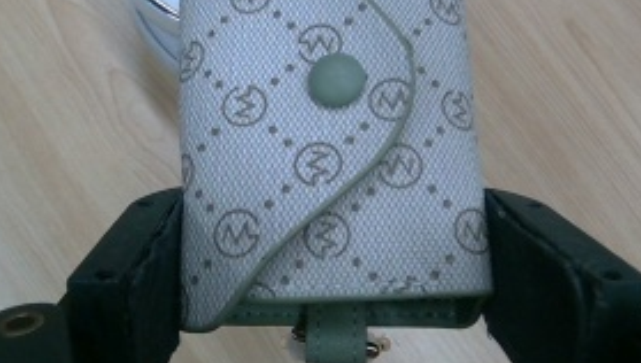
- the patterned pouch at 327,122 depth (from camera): 3.4 inches
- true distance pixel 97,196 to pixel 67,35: 3.4 inches
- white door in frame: no
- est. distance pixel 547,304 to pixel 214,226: 2.1 inches
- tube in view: no
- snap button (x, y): 334,76
